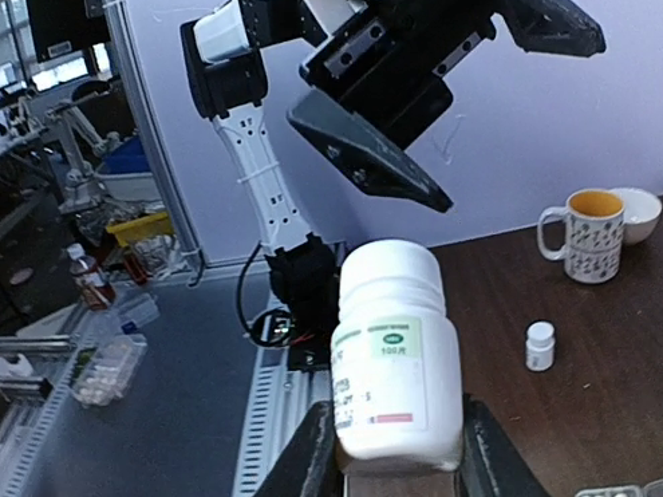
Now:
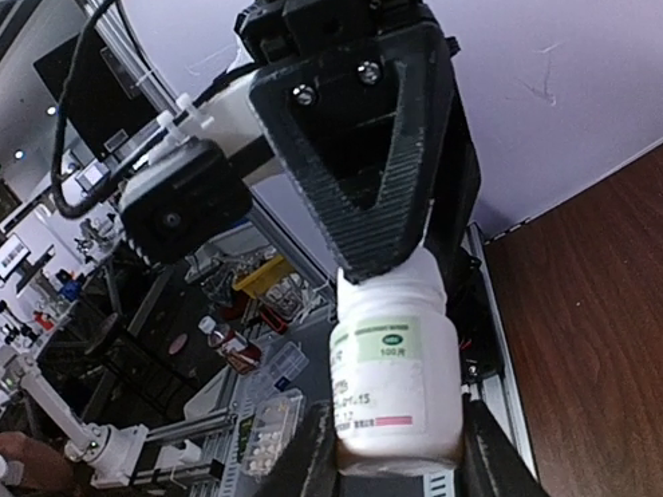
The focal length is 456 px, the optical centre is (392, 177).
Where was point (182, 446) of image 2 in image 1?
[14, 360]
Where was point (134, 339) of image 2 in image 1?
out of view
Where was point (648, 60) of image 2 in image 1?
[542, 155]
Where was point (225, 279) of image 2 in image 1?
[101, 219]
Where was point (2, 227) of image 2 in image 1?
out of view
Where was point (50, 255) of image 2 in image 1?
out of view
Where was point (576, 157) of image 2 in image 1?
[451, 215]
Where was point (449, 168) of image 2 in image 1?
moved
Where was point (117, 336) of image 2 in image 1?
out of view
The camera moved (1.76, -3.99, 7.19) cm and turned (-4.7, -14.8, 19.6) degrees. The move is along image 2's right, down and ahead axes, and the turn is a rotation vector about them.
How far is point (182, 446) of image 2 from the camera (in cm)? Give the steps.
Same point in image 1: (14, 360)
Lens distortion: too large to triangulate
Estimated depth ≈ 71.5 cm
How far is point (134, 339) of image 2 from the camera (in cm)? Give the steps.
Same point in image 1: out of view, so can't triangulate
Estimated depth ≈ 231.6 cm
